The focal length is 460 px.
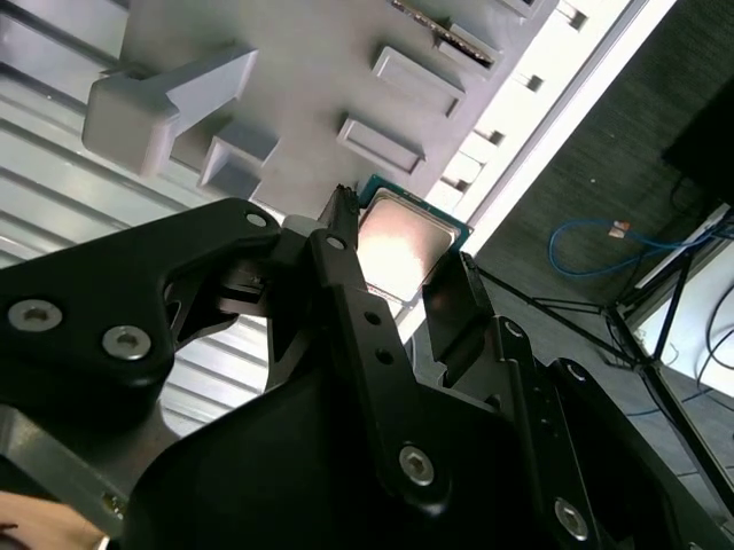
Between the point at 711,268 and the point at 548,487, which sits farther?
the point at 711,268

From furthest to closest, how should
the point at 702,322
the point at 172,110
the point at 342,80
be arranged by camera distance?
the point at 702,322, the point at 342,80, the point at 172,110

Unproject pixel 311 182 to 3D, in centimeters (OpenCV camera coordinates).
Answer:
(-3.9, -6.3, 32.3)

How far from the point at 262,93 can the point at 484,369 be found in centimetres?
24.8

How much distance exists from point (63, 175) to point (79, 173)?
0.045 feet

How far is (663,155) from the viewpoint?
1138 mm

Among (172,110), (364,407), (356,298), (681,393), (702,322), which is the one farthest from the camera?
(681,393)

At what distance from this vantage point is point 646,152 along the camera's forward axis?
114.0 centimetres

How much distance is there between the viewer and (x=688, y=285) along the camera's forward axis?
1188 mm

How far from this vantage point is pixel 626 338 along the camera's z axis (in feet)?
3.831

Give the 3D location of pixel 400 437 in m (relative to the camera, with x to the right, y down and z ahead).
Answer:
(0.005, 0.024, 0.065)

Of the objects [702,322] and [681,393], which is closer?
[702,322]

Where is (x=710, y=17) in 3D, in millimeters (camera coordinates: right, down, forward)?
(743, -547, 971)

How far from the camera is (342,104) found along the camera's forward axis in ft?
0.957

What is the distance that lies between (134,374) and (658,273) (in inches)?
48.21

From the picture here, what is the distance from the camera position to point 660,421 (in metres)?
1.679

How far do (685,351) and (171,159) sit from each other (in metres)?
1.487

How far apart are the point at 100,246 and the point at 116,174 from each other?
0.995ft

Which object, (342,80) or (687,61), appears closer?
(342,80)

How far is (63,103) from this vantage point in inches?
12.21

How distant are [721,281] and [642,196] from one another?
29.8 cm

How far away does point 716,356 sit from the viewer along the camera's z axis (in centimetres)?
132.1

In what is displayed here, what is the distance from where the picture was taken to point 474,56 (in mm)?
250
